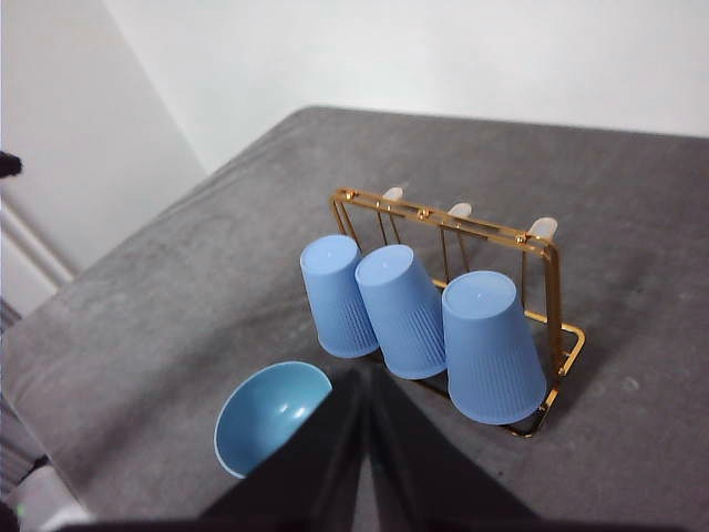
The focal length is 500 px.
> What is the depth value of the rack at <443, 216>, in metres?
0.418 metres
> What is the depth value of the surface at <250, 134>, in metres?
1.352 metres
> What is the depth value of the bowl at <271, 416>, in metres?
0.515 metres
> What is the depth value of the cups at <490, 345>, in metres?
0.368 metres
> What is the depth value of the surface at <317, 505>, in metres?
0.070 metres
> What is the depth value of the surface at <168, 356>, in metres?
0.659 metres
